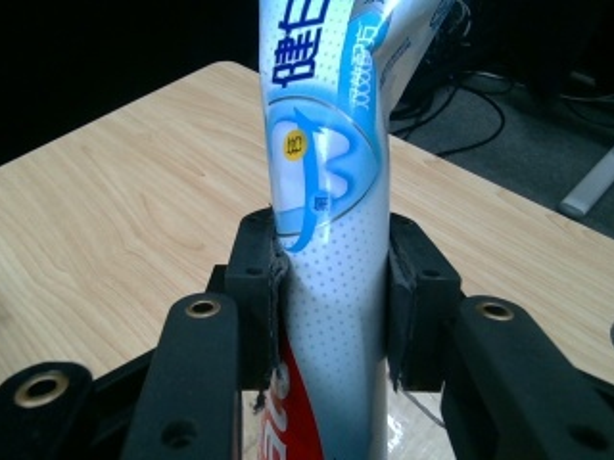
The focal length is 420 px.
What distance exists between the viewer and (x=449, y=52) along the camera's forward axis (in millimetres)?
1640

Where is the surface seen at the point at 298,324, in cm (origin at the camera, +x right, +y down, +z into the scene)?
(-0.2, 2.0, 8.7)

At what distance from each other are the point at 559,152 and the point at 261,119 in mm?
1364

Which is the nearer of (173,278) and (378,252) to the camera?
(378,252)

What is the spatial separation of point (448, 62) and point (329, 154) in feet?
5.81

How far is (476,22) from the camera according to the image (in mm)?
1643

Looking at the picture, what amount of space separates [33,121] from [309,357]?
0.70 meters

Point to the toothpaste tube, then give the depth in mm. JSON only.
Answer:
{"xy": [327, 238], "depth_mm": 86}

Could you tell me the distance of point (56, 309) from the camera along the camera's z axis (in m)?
0.31

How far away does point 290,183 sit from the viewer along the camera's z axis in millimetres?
88

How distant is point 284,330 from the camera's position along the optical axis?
0.09 meters

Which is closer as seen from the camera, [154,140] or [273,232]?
[273,232]

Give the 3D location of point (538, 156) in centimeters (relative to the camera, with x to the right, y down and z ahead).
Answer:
(79.0, -25.3, 145.2)

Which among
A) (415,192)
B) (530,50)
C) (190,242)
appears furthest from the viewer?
(530,50)

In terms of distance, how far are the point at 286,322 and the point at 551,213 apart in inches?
14.32

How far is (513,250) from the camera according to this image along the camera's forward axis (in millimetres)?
348

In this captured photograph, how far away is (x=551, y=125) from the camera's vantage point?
1.57 m

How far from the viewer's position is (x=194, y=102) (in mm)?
496
